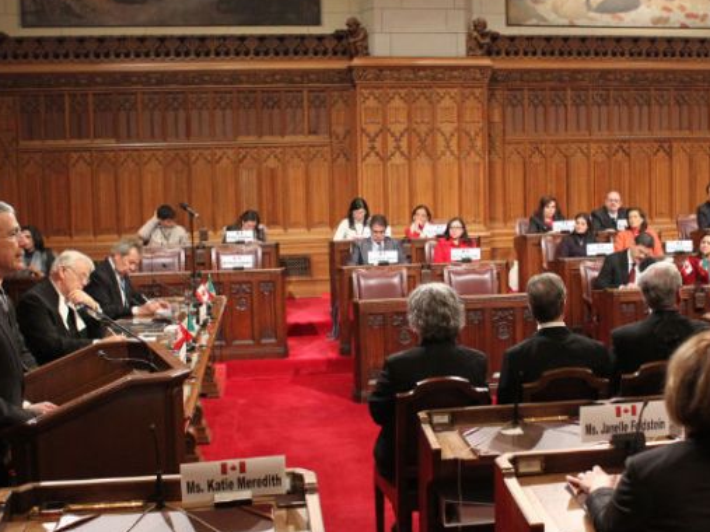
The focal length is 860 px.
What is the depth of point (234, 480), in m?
2.391
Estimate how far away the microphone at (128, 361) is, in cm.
413.7
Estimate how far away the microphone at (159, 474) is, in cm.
245.5
